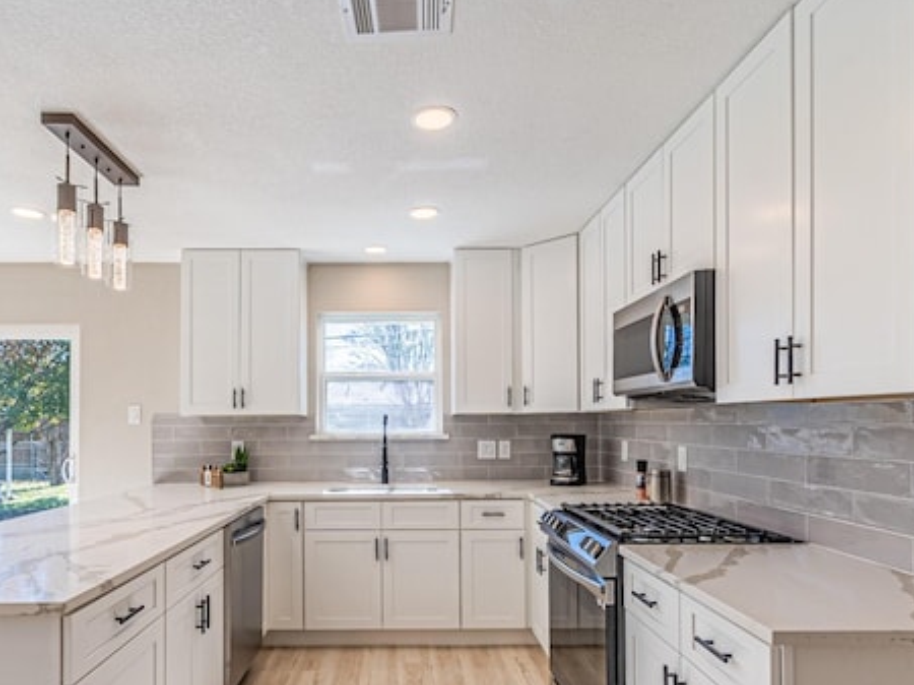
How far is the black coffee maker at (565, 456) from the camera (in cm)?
360.4
